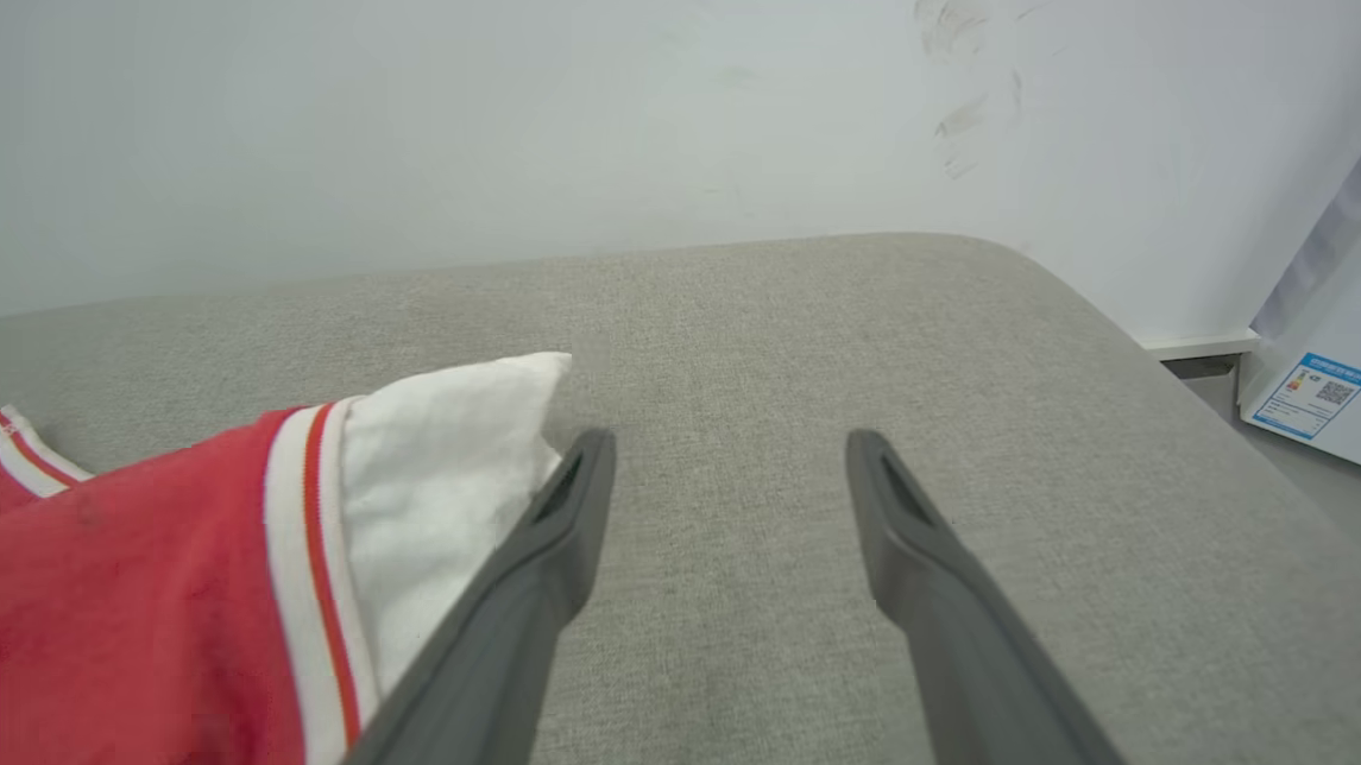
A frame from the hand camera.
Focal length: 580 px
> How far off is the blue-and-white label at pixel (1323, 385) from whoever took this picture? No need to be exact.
67 centimeters
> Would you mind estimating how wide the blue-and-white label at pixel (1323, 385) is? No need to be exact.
10 centimeters
